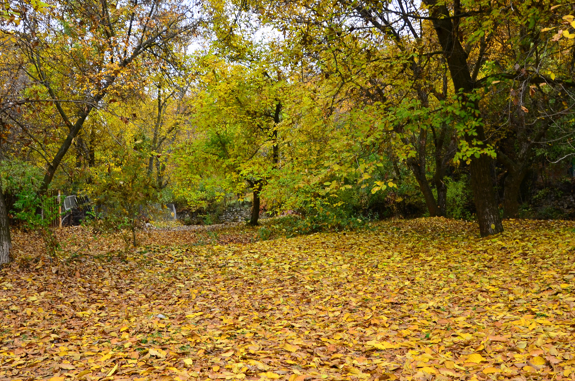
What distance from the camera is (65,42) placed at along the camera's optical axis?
11996 millimetres

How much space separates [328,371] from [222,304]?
227 centimetres

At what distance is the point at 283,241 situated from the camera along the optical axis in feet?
32.4

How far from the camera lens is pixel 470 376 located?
3.23 meters

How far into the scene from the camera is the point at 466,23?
24.5 feet

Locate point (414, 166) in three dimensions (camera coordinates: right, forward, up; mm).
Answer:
(3674, 12686, 709)

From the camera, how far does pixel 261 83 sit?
13192mm

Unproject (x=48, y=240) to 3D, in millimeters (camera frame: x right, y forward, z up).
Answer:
(-3920, 7145, -822)

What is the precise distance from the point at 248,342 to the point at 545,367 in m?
2.43

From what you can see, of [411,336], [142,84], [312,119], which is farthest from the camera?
[142,84]

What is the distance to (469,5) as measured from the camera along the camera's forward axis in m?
6.71

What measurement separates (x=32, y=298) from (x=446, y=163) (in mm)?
11772

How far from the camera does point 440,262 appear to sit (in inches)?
270

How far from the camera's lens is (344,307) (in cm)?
512

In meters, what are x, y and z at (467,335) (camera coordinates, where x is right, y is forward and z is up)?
(1.66, 4.03, -1.34)

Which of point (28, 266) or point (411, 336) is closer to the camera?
point (411, 336)

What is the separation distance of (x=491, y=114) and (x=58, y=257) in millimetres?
10996

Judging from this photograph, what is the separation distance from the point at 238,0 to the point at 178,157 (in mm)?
5162

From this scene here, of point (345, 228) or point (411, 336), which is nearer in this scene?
point (411, 336)

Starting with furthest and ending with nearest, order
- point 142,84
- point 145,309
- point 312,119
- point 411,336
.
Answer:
point 142,84 → point 312,119 → point 145,309 → point 411,336

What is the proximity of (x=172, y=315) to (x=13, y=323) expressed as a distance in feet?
5.49

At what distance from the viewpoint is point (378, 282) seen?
19.9ft
